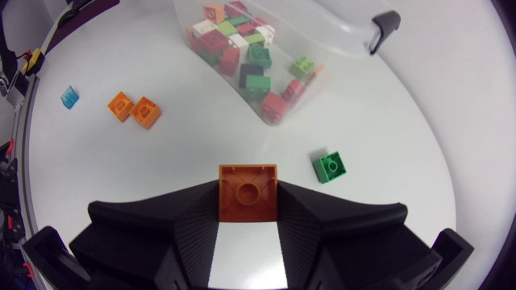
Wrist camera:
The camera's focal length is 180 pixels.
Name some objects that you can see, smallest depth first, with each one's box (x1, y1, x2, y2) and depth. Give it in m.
1. lime green toy brick: [289, 56, 314, 81], 0.120 m
2. red toy brick: [224, 1, 248, 18], 0.122 m
3. green toy brick: [227, 16, 249, 27], 0.131 m
4. clear plastic bin: [173, 0, 392, 125], 0.133 m
5. red toy brick: [236, 23, 255, 36], 0.136 m
6. lime green toy brick: [244, 34, 265, 48], 0.139 m
7. red toy brick: [281, 79, 306, 103], 0.148 m
8. lime green toy brick: [248, 47, 273, 68], 0.151 m
9. lime green toy brick: [218, 20, 238, 36], 0.159 m
10. white toy brick: [192, 19, 218, 38], 0.185 m
11. lime green toy brick: [245, 75, 271, 100], 0.197 m
12. red toy brick: [199, 30, 229, 54], 0.204 m
13. red toy brick: [260, 92, 290, 123], 0.205 m
14. red toy brick: [219, 47, 239, 76], 0.208 m
15. green toy brick: [313, 152, 346, 184], 0.218 m

